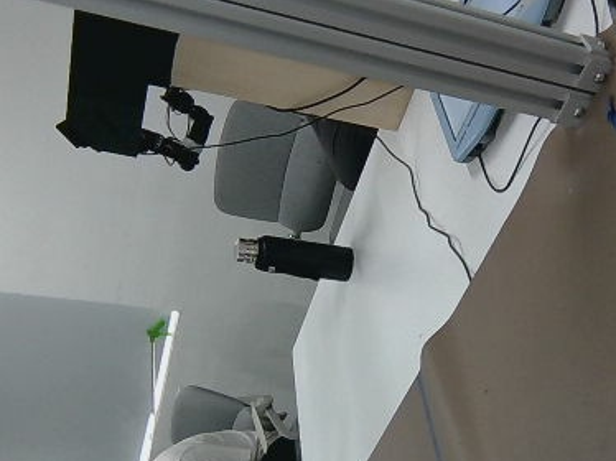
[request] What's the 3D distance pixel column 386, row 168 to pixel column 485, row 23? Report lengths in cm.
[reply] Looks like 84.7cm.
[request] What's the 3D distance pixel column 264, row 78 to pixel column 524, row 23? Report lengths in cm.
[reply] Looks like 77.2cm.
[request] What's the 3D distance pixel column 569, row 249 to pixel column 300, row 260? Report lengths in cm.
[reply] Looks like 90.2cm.
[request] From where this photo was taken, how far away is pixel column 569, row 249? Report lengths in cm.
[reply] About 60.5cm from the camera.
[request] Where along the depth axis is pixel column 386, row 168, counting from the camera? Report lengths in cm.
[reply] It's roughly 139.4cm from the lens.
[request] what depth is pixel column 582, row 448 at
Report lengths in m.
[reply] Approximately 0.547m.
